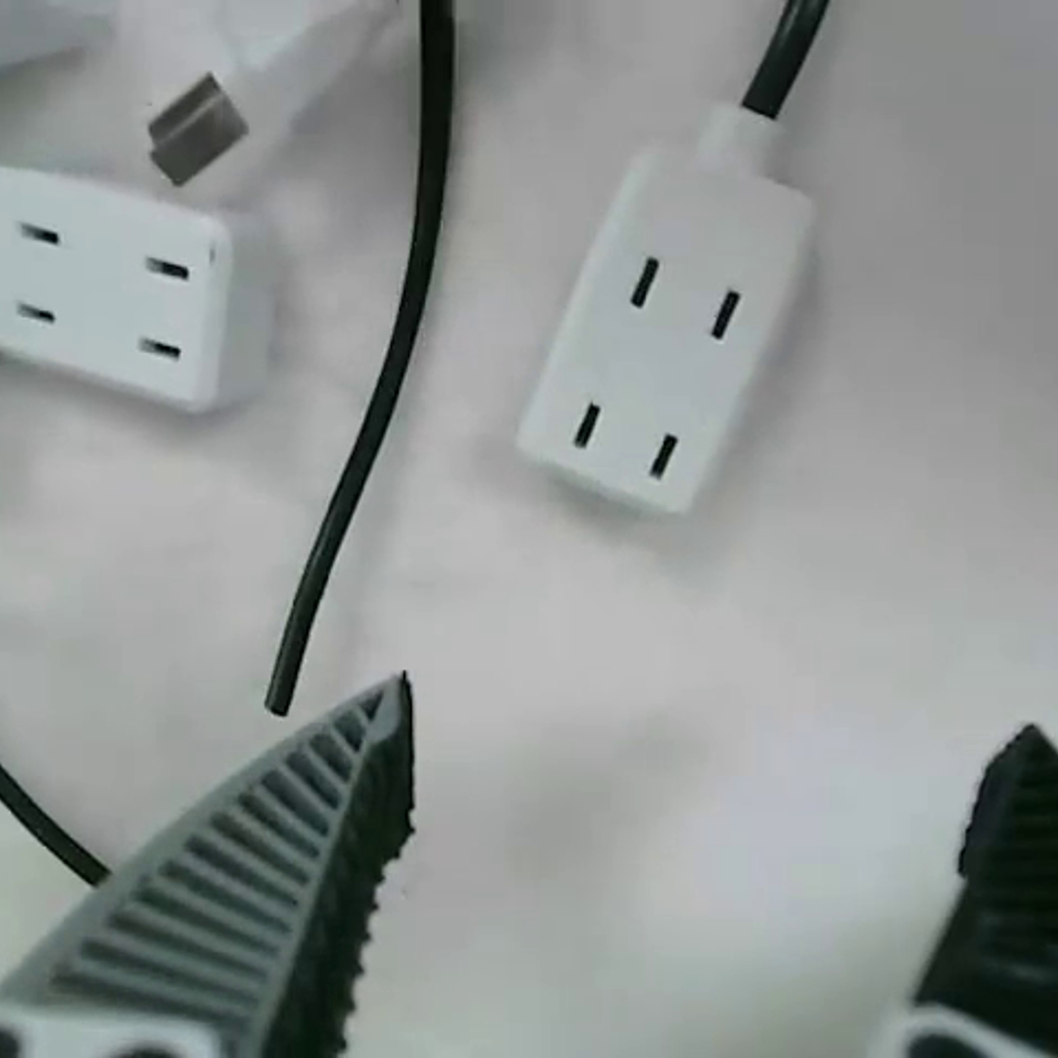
If x-coordinates increased from the right edge toward the left edge, would the white plug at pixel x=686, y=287 have a lower x-coordinate than the three-hole socket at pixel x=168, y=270? Answer: yes
Scanning the photo from its right edge to its left, does the centre come after or before the three-hole socket? Answer: before
